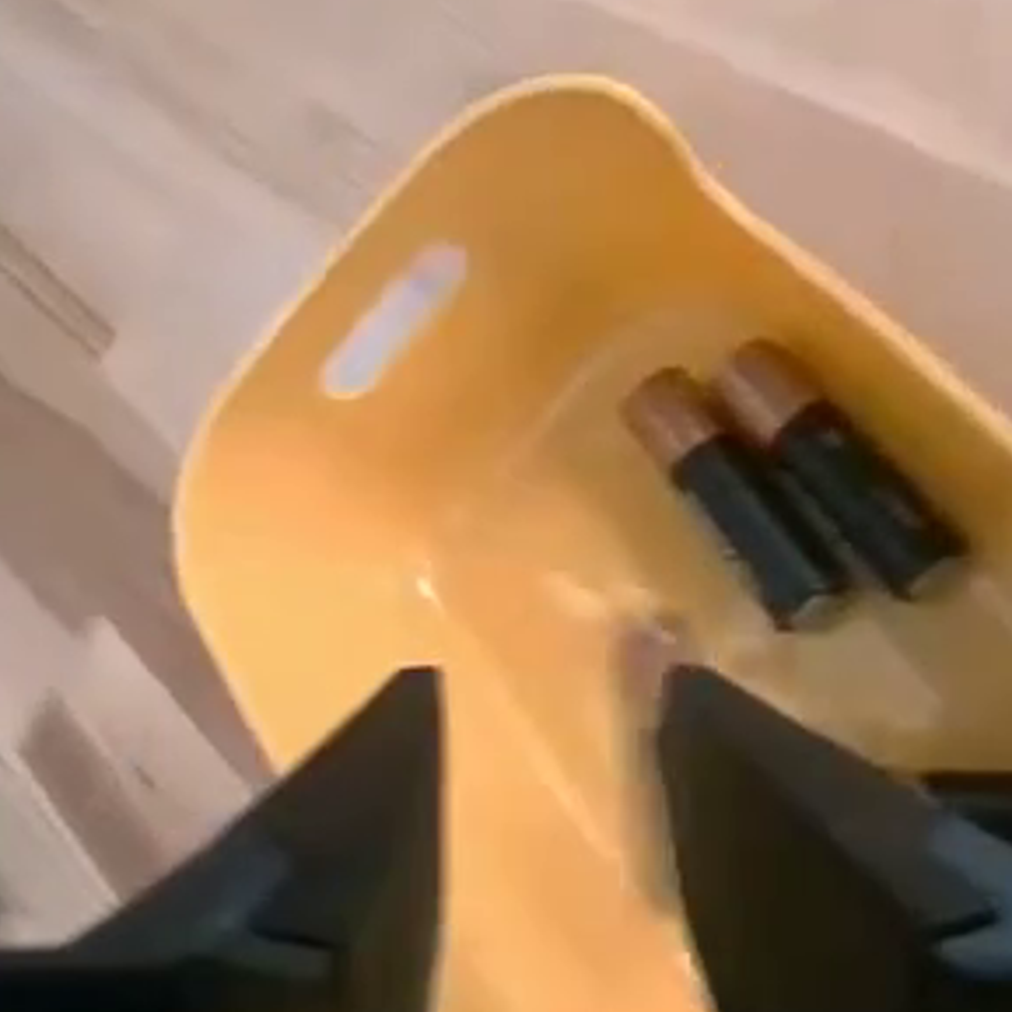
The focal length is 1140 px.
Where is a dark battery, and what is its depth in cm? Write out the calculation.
Position in the image: (782, 555)
Edge pixels: (651, 380), (828, 619)
Span in the image = √((828 − 651)² + (619 − 380)²) = 297 px
Physical span ≈ 5.2 cm
Depth = focal length × physical span / span in the image = 1140 × 5.2 / 297 = 20.0 cm
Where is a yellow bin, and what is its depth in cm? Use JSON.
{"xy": [432, 520], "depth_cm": 22.9}
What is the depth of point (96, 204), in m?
0.312
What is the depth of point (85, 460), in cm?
29.6
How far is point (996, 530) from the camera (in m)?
0.167
